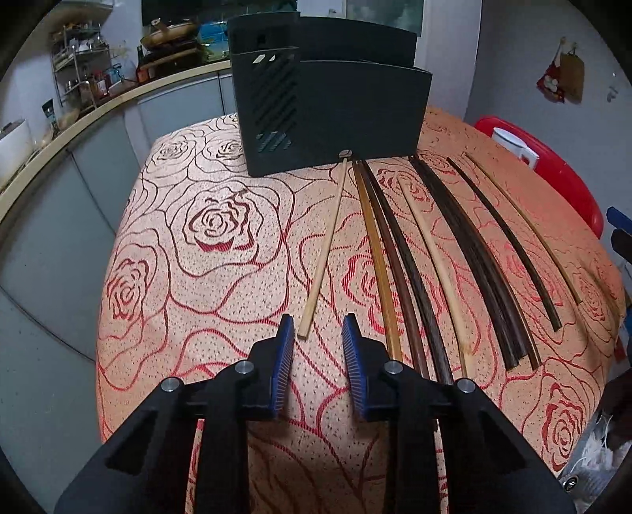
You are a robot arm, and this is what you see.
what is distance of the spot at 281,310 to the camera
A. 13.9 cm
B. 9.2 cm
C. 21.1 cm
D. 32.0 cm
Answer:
A.
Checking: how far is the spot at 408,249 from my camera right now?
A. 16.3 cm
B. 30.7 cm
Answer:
A.
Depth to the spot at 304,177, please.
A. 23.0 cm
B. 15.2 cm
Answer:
A.
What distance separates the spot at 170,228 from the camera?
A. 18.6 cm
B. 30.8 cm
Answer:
A.
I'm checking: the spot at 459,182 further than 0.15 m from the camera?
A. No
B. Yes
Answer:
B.
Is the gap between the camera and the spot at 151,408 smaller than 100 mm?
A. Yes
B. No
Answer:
A.
